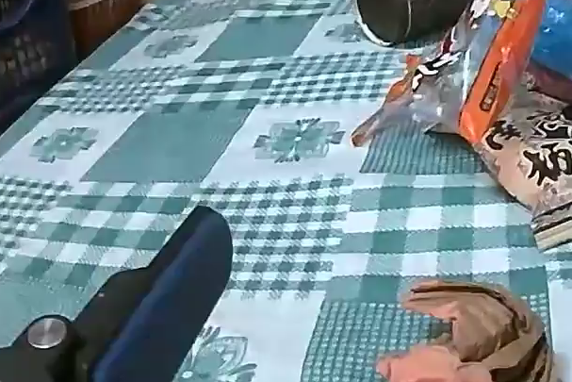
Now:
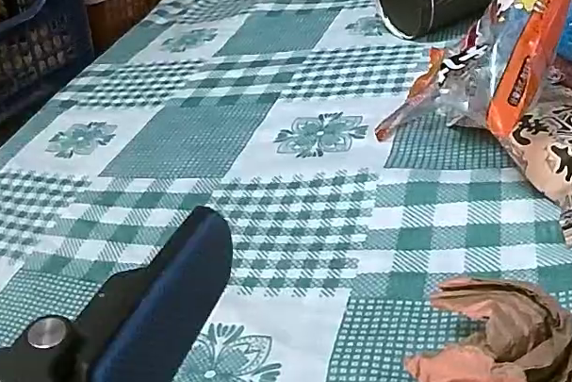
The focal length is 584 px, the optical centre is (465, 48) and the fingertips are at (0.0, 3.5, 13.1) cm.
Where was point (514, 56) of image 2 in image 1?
[486, 62]
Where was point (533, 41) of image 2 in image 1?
[505, 47]
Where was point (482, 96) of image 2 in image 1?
[455, 102]
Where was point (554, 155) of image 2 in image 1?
[526, 160]
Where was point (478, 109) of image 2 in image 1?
[451, 115]
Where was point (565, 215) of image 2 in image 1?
[537, 219]
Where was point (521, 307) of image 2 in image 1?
[488, 309]
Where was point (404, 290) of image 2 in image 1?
[378, 292]
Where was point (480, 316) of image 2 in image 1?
[448, 317]
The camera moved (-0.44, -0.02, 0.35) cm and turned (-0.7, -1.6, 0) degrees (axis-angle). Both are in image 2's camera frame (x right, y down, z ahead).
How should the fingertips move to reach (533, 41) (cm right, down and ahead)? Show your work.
Match in image 1: (505, 47)
Lens distortion: small
Without the rotation = (505, 47) rotated by (0.7, 1.6, 0) degrees = (521, 40)
Parallax in x = 521 − 533 = -12 px
Pixels from centre = 521 − 465 = 56 px
Depth = (focal length × move right − pixels from centre × move ahead) / parallax = (584 × (-0.44) − 56 × 0.35) / (-12) = (-256.96 − 19.6) / (-12) = -276.56 / (-12) = 23.0 cm
Right of the camera = (x − centre x) × depth / focal length = (533 − 465) × 23.0 / 584 = 2.7 cm
Down from the camera = (y − centre y) × depth / focal length = (41 − 48) × 23.0 / 584 = -0.3 cm
Offset = (right, down, depth) − fingertips = (2.7, -0.3, 23.0) − (0.0, 3.5, 13.1) = (2.7, -3.8, 9.9) cm
Between the fingers? no
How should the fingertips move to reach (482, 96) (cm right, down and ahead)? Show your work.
Match in image 1: (455, 102)
Lens distortion: small
Without the rotation = (455, 102) rotated by (0.7, 1.6, 0) degrees = (471, 95)
Parallax in x = 471 − 482 = -11 px
Pixels from centre = 471 − 465 = 6 px
Depth = (focal length × move right − pixels from centre × move ahead) / parallax = (584 × (-0.44) − 6 × 0.35) / (-11) = (-256.96 − 2.1) / (-11) = -259.06 / (-11) = 23.6 cm
Right of the camera = (x − centre x) × depth / focal length = (482 − 465) × 23.6 / 584 = 0.7 cm
Down from the camera = (y − centre y) × depth / focal length = (96 − 48) × 23.6 / 584 = 1.9 cm
Offset = (right, down, depth) − fingertips = (0.7, 1.9, 23.6) − (0.0, 3.5, 13.1) = (0.7, -1.6, 10.5) cm
Between the fingers? no
